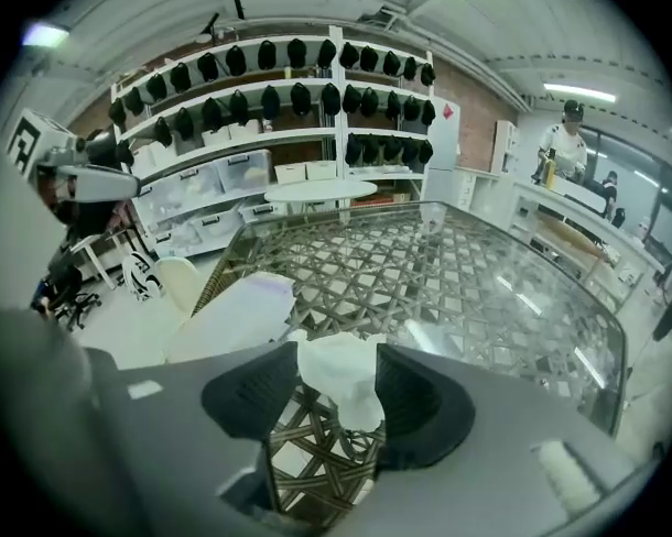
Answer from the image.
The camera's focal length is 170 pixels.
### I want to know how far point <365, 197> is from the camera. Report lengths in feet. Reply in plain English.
The depth is 6.1 feet.

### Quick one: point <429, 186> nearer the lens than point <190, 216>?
no

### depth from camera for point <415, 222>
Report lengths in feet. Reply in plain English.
1.2 feet, roughly.

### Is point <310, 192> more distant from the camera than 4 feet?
no

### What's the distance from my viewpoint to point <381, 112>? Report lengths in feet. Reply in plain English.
Looks like 4.9 feet.

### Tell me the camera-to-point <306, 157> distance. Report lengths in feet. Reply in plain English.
5.6 feet, roughly.

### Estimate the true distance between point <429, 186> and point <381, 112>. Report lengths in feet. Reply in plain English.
Somewhere around 3.5 feet.

